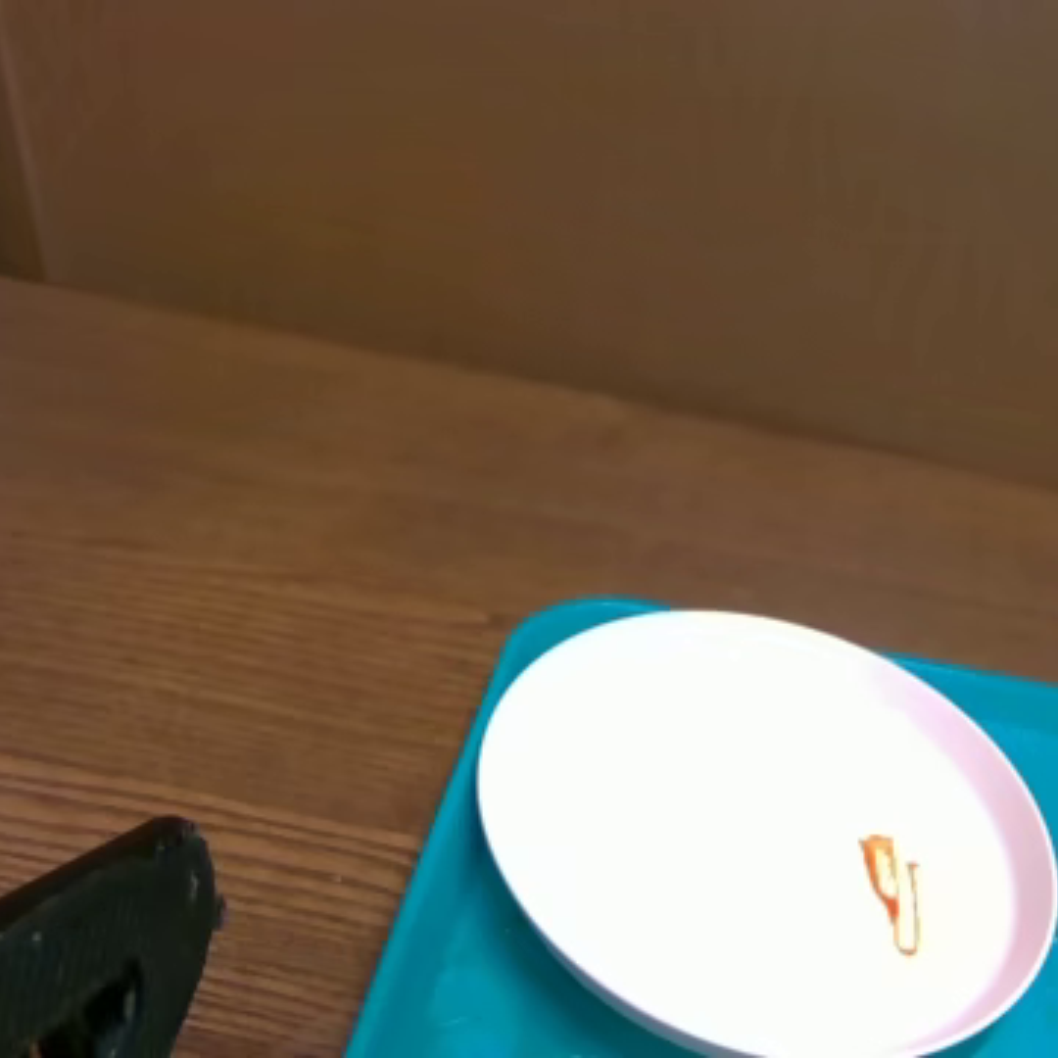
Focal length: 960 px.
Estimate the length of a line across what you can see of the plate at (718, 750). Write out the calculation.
True span: about 17.8 cm
Opposite edges: (486, 833), (1047, 833)
Span in the image = 1047 - 486 = 561 px
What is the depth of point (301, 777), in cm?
30.4
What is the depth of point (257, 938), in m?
0.255
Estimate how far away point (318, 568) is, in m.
0.398
